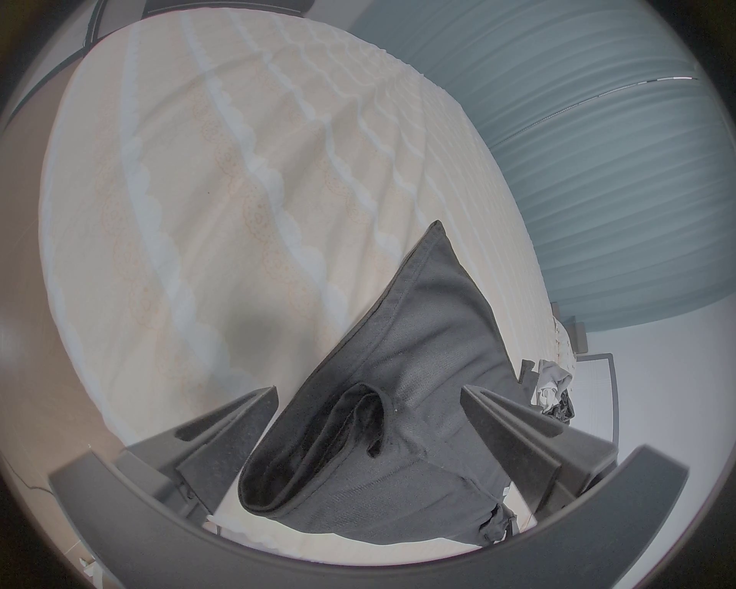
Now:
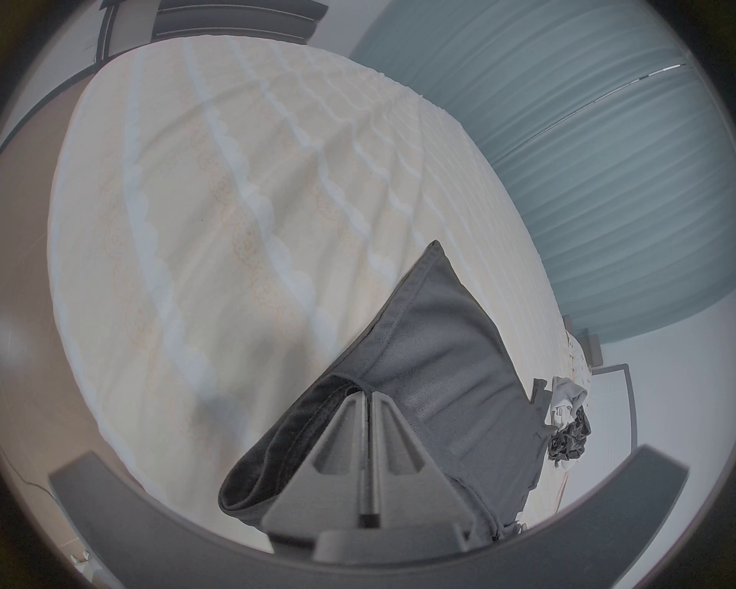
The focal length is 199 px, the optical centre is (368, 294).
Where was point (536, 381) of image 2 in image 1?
[524, 362]
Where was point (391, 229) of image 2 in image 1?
[396, 207]
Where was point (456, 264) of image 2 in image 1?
[455, 245]
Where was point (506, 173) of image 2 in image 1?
[504, 158]
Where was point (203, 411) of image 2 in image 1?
[217, 390]
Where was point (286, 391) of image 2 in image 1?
[299, 365]
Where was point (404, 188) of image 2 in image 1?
[407, 167]
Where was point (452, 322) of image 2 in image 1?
[451, 300]
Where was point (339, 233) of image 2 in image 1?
[347, 209]
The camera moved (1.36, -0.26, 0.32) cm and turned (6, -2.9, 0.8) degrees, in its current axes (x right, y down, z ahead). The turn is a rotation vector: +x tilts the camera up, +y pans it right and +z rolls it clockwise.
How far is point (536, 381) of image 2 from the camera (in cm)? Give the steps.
Match in image 1: (524, 362)
Lens distortion: too large to triangulate
Depth ≈ 34.8 cm
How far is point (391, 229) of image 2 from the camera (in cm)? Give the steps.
Match in image 1: (396, 207)
Lens distortion: small
Without the rotation = (396, 207) rotated by (-6, 2.9, -0.8) degrees = (404, 230)
Disparity in x = 404 - 391 = 13 px
Pixels from centre = 404 - 368 = 36 px
Depth = (focal length × move right - pixels from centre × move ahead) / disparity = (199 × 1.36 - 36 × 0.32) / 13 = (270.64 - 11.52) / 13 = 259.12 / 13 = 19.9 cm
